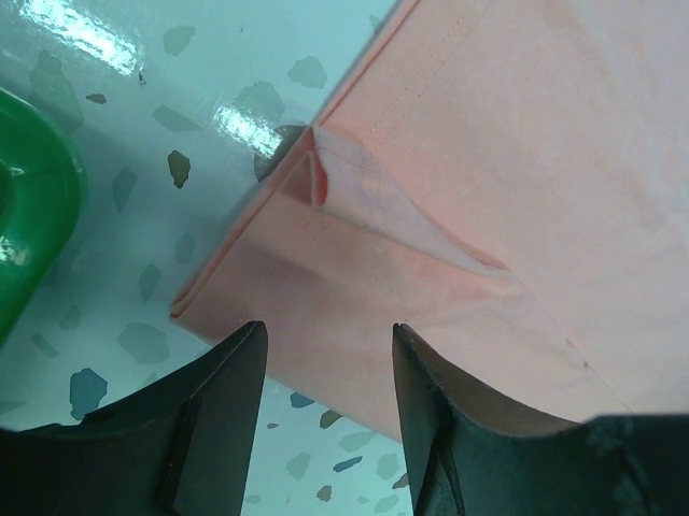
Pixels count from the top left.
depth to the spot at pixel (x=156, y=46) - 13 cm.
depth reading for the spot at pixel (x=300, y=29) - 15 cm.
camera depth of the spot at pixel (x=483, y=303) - 22 cm.
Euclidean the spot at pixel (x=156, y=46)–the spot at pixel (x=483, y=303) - 18 cm.
